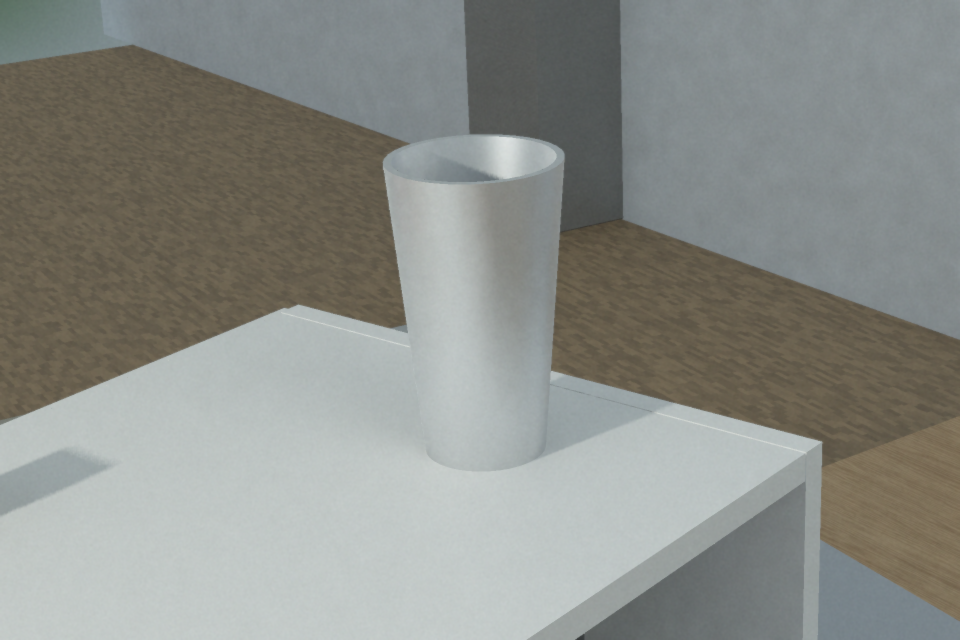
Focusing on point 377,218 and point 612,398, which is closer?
point 612,398

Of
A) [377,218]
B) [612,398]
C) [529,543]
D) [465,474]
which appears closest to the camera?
[529,543]

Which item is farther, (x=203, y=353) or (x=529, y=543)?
(x=203, y=353)

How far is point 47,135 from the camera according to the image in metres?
4.799

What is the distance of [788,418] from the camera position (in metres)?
3.014

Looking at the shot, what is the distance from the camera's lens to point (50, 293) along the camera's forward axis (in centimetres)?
369.7

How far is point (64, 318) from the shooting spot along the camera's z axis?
3565 mm

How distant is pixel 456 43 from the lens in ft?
14.230

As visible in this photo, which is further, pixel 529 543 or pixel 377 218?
pixel 377 218

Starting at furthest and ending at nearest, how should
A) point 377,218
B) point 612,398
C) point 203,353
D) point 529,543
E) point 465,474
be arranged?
point 377,218
point 203,353
point 612,398
point 465,474
point 529,543

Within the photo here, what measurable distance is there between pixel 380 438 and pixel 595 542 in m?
0.123

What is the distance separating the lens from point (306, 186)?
4298 mm

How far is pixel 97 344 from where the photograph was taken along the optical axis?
3.433m

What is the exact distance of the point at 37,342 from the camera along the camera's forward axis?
3.454 m

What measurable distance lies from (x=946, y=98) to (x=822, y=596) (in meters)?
2.348

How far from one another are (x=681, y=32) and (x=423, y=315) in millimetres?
3059

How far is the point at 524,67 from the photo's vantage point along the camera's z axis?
3817mm

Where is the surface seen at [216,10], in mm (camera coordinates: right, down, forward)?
(-705, -828, 5254)

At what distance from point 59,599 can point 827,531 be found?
1089mm

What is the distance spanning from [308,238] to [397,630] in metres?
3.352

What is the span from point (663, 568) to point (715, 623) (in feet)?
0.422

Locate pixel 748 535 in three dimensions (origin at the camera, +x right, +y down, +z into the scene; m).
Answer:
(0.105, 0.084, 0.767)

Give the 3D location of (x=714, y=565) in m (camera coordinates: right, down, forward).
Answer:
(0.093, 0.098, 0.782)
